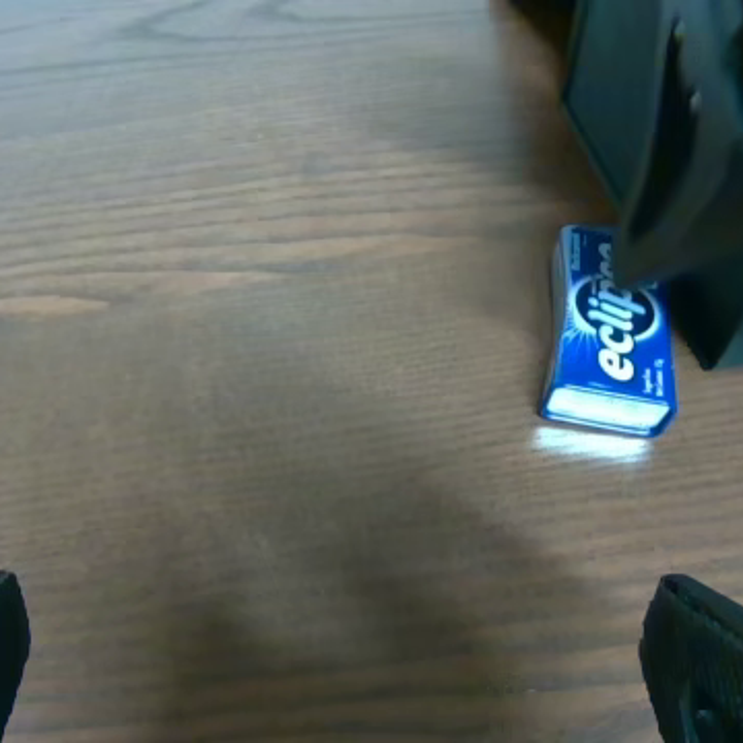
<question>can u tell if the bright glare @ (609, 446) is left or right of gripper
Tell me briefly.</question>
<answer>Should be right.</answer>
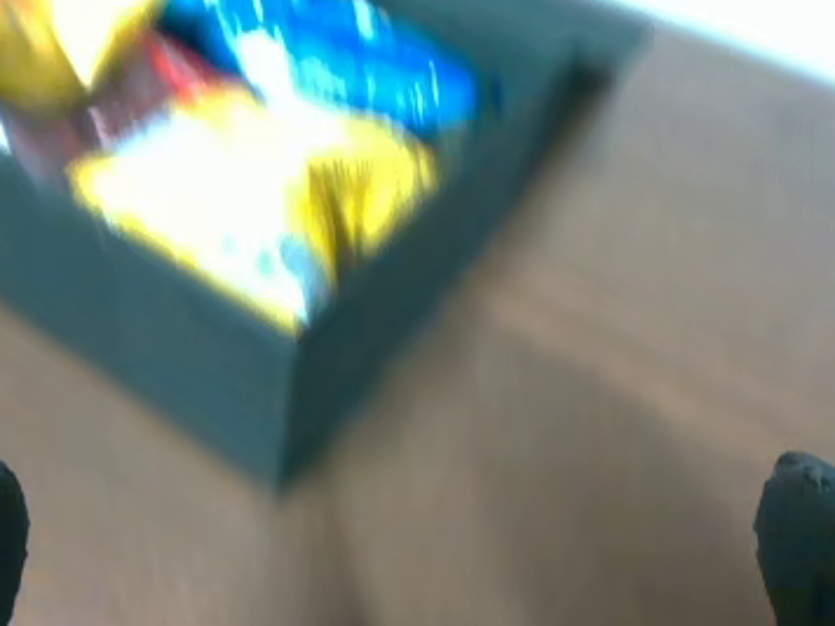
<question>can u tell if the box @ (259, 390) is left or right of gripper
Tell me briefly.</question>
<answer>Should be left.</answer>
